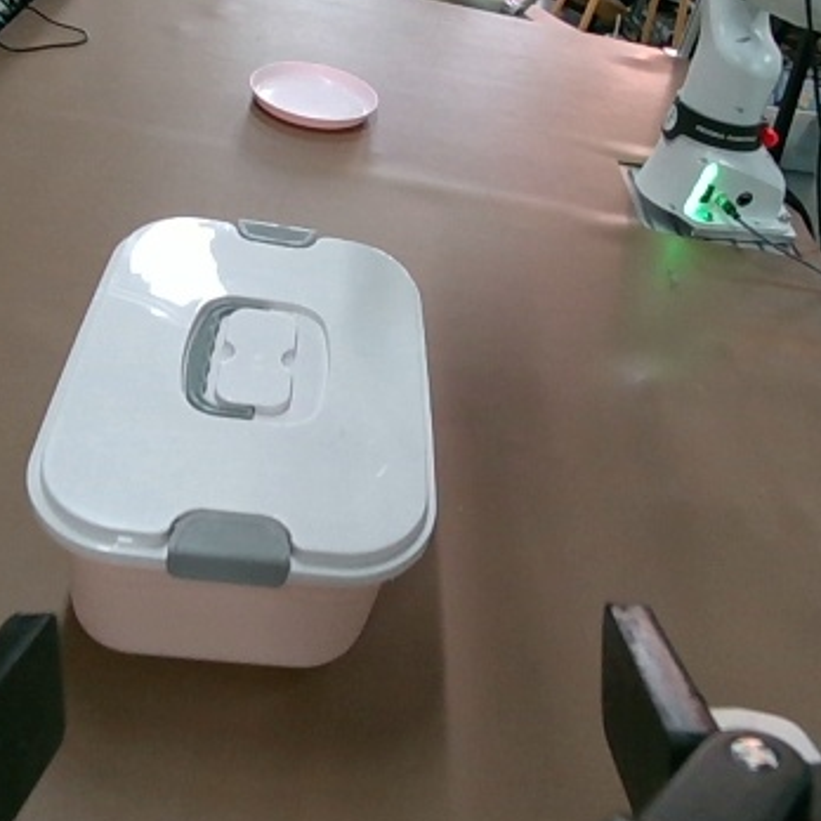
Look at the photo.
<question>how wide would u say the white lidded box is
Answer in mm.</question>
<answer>Roughly 237 mm.</answer>
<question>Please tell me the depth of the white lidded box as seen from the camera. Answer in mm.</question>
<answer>Somewhere near 563 mm.</answer>
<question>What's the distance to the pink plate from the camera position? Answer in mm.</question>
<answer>About 1256 mm from the camera.</answer>
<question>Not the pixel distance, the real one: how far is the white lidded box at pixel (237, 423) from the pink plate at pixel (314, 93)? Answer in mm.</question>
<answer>Around 774 mm, point to point.</answer>
